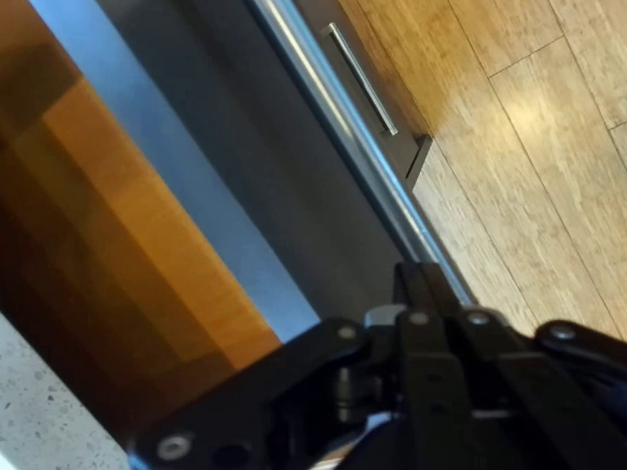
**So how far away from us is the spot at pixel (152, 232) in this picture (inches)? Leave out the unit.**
12.2

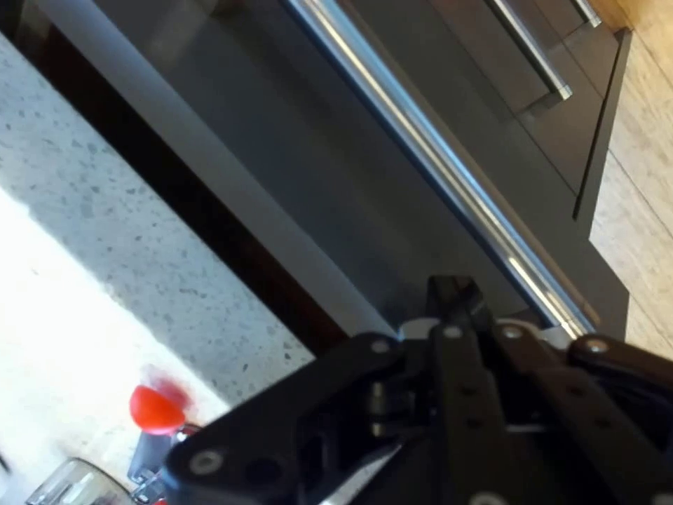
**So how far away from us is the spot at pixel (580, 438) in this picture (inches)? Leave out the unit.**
3.3

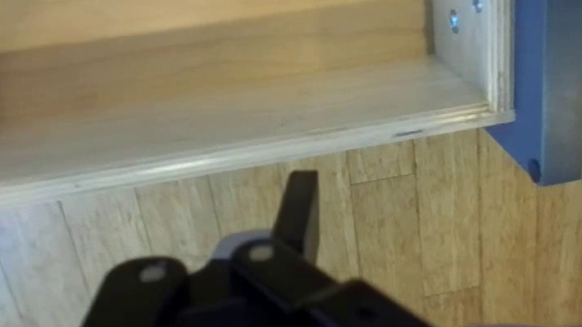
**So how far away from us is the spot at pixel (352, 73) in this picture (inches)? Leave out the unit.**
12.8

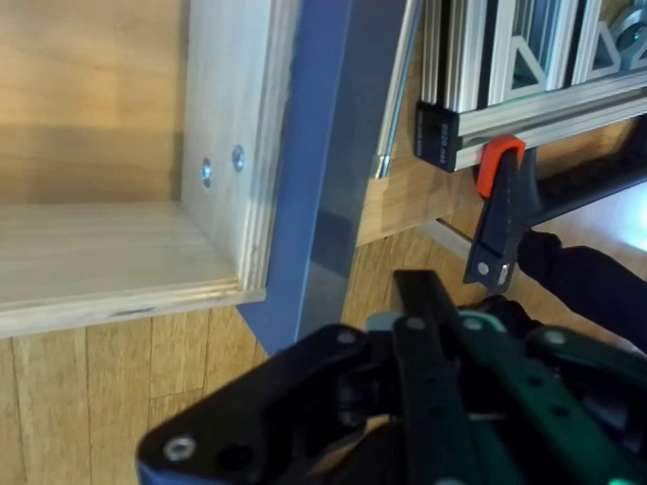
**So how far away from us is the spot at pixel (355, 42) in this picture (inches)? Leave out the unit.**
5.6

